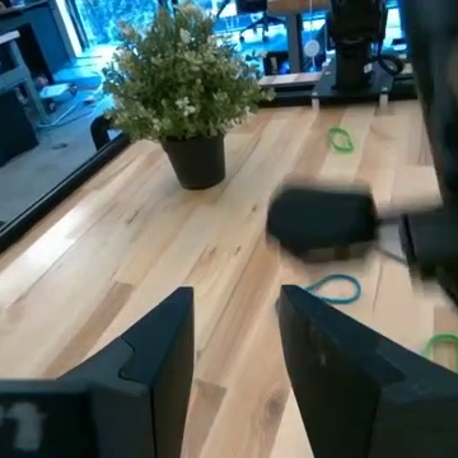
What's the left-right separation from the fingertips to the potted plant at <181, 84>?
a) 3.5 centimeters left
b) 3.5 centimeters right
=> a) 3.5 centimeters left
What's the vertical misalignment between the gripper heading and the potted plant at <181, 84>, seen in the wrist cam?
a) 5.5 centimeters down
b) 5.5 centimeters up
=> b) 5.5 centimeters up
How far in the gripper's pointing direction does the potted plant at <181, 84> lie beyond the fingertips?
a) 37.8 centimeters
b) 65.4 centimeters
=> a) 37.8 centimeters
